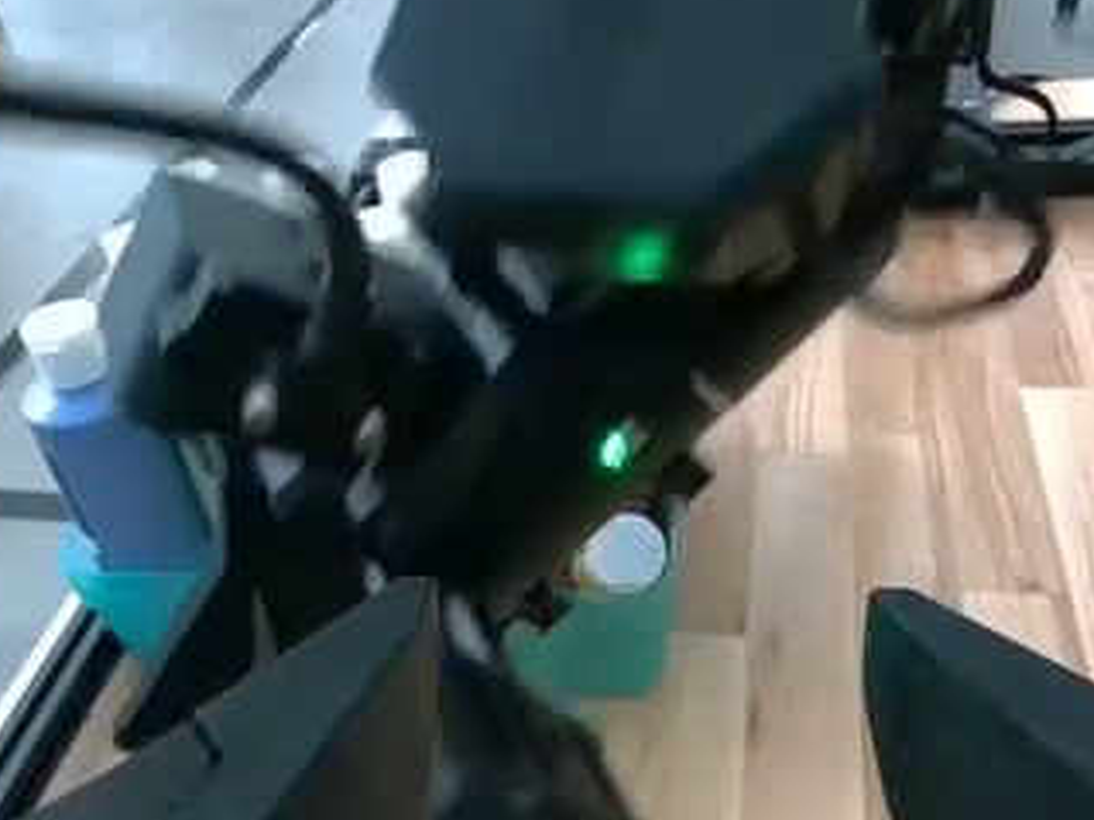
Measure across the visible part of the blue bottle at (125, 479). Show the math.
Real span ≈ 11.2 cm
Edges: (32, 317), (177, 570)
Span in the image = √((177 − 32)² + (570 − 317)²) = 292 px
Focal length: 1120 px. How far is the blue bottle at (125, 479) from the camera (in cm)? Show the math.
Distance = focal length × real span ÷ span in the image = 1120 × 11.2 ÷ 292 = 43.0 cm
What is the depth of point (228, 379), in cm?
17.8
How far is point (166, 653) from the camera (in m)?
0.255
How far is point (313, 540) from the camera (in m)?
0.219
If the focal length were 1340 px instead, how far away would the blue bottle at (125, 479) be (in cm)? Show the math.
Distance = focal length × real span ÷ span in the image = 1340 × 11.2 ÷ 292 = 51.4 cm
